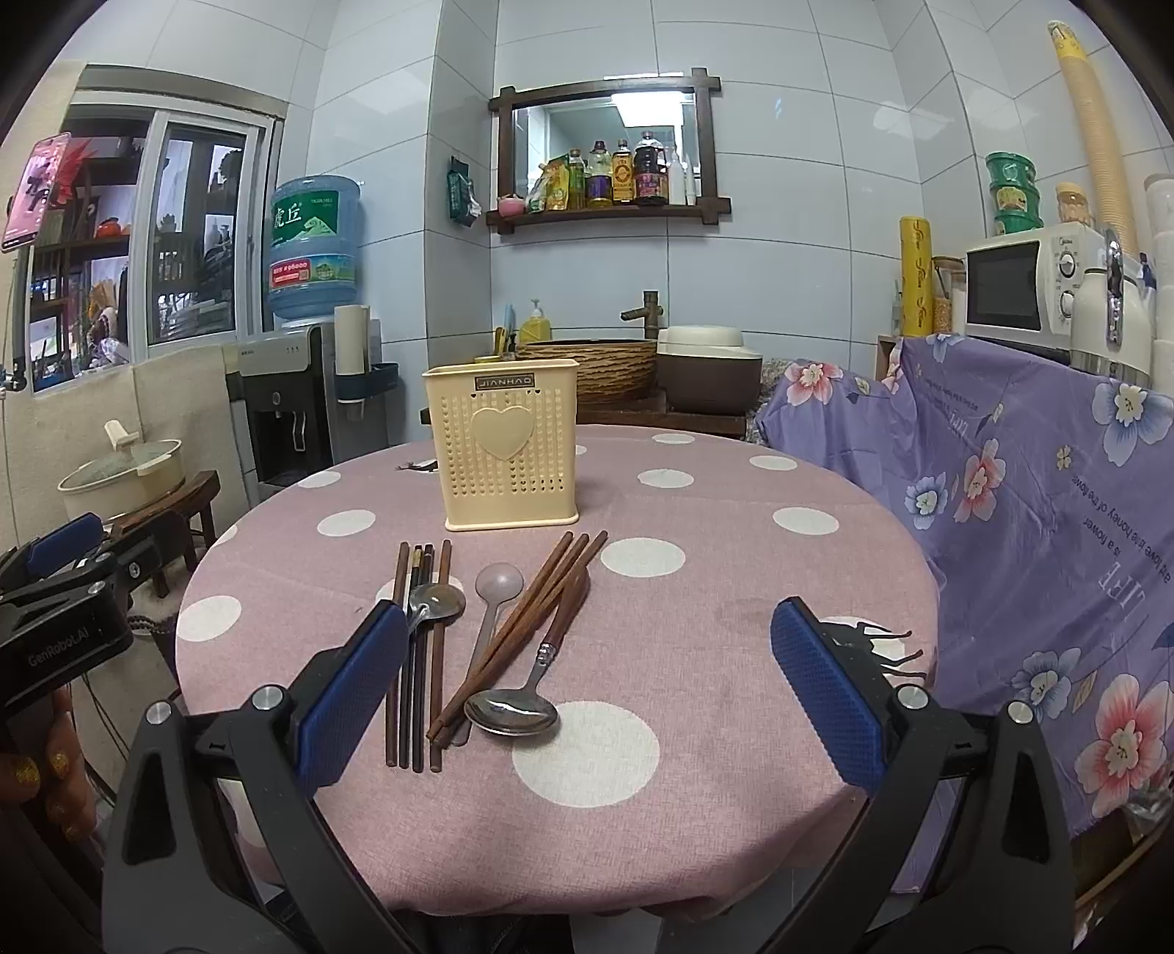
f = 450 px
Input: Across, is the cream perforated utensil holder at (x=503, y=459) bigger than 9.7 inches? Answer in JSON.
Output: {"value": false}
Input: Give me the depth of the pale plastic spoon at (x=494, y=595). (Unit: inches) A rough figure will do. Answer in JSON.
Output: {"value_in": 12}
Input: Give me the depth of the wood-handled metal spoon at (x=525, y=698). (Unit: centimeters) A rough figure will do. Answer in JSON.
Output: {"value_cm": 21}
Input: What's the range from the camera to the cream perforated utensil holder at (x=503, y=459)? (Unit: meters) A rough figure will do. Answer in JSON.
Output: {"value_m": 0.41}
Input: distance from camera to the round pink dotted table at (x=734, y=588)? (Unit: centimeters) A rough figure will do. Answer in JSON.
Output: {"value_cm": 32}
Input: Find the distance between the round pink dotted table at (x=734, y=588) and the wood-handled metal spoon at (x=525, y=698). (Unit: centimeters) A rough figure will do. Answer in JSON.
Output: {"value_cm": 19}
